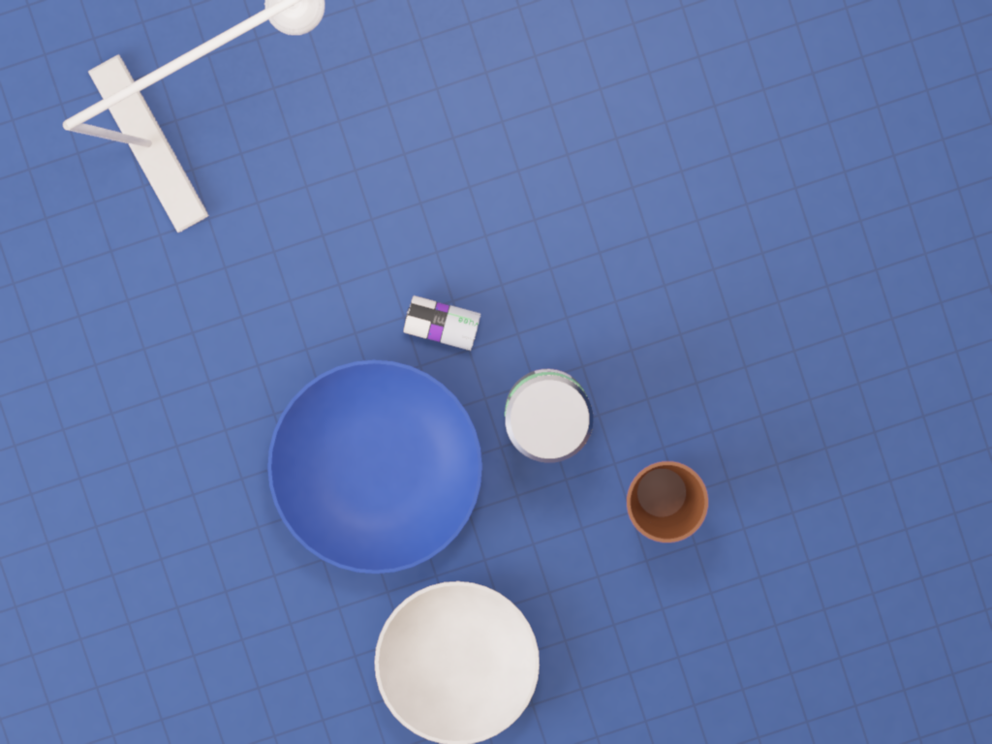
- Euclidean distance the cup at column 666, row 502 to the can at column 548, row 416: 0.17 m
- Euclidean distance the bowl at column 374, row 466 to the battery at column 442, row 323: 0.14 m
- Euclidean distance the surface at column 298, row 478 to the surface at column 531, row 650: 0.25 m
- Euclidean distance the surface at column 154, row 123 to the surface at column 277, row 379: 0.25 m
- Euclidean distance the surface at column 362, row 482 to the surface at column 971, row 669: 0.56 m
